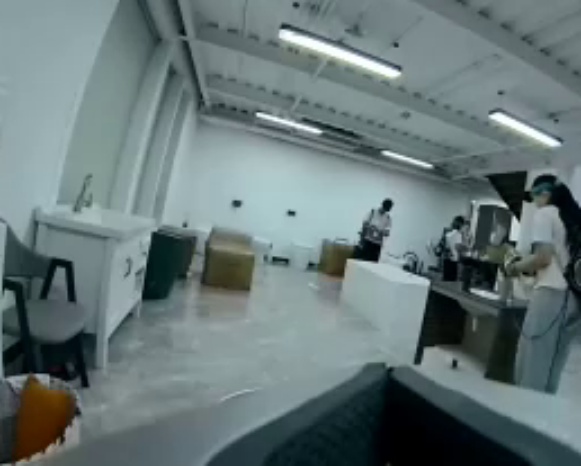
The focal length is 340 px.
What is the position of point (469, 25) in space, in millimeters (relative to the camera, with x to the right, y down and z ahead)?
(1261, -1562, 2016)

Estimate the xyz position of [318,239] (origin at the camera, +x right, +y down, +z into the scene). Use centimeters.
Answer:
(43.5, 11.0, 544.5)

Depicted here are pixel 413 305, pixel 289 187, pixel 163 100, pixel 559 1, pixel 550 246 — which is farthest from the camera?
pixel 289 187

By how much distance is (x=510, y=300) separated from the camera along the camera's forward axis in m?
1.87

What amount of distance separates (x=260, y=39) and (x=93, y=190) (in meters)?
2.35

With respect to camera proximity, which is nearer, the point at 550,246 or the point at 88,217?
the point at 550,246

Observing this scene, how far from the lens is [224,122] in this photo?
5228 mm

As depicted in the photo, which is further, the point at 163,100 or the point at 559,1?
the point at 163,100

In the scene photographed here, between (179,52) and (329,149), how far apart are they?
8.970 feet

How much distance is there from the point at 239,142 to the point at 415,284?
342.7cm

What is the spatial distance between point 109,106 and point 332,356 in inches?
108.71

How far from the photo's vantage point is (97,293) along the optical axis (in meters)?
1.89

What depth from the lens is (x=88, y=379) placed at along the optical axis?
1.77 meters

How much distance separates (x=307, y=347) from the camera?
280.7cm

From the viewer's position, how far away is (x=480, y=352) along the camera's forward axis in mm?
2272

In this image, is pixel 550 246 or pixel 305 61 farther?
pixel 305 61

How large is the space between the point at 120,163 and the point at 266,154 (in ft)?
7.78

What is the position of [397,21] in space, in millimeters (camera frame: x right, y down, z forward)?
(856, -1869, 2551)

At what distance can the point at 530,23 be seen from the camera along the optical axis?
6.288 feet

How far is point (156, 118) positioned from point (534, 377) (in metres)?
4.82

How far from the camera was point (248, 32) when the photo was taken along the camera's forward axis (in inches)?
138.35

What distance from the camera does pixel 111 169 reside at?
3326 millimetres

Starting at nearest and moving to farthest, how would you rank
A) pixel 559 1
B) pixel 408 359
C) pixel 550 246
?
pixel 550 246 → pixel 559 1 → pixel 408 359
